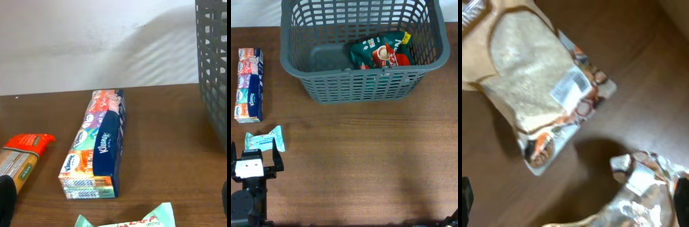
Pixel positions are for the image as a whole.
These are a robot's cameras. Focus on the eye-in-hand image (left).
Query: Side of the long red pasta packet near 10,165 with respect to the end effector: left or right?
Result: My answer: left.
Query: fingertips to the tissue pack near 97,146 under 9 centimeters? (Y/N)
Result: N
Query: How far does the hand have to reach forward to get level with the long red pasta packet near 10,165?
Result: Close to 18.5 centimeters.
